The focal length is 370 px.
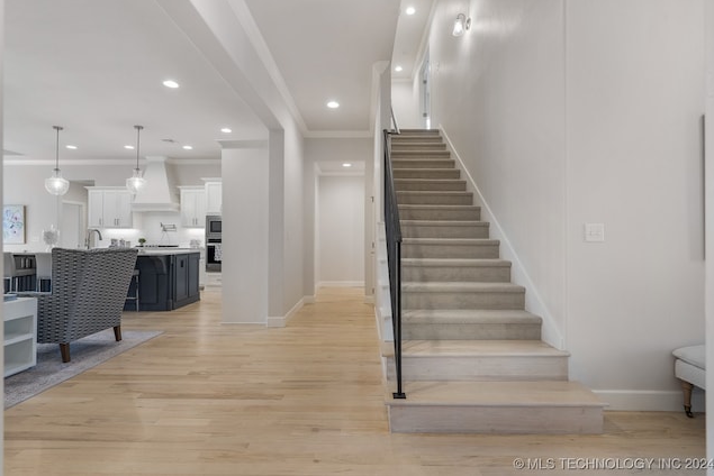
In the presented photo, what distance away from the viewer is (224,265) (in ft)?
16.1

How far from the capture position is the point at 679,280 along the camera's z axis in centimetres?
226

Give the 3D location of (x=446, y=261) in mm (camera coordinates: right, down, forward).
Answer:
(800, 204, 3265)

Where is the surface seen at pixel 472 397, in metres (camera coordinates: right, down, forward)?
(0.67, 0.92, 2.12)

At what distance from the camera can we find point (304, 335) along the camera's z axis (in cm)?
428

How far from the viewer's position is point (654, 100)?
89.3 inches

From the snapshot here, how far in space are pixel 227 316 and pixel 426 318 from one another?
3151 millimetres

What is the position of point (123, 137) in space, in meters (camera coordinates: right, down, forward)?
(-4.19, -1.80, 6.58)

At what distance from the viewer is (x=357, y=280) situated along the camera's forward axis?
8.62m

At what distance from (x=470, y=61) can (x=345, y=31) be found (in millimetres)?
1616

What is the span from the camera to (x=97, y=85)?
442cm

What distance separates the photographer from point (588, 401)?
2.05 m

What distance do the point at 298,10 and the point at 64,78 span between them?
9.84 ft

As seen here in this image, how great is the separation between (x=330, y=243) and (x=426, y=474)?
7072 millimetres

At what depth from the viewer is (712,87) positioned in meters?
1.13

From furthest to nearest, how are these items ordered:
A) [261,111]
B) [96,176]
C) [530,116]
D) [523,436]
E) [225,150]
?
[96,176]
[225,150]
[261,111]
[530,116]
[523,436]

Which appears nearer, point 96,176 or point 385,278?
point 385,278

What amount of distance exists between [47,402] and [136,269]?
3549 millimetres

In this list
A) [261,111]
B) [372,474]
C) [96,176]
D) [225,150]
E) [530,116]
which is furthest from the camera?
[96,176]

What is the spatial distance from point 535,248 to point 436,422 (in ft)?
4.78

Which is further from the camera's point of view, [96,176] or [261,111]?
[96,176]

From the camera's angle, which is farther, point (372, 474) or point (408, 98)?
point (408, 98)

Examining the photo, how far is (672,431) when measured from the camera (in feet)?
6.78
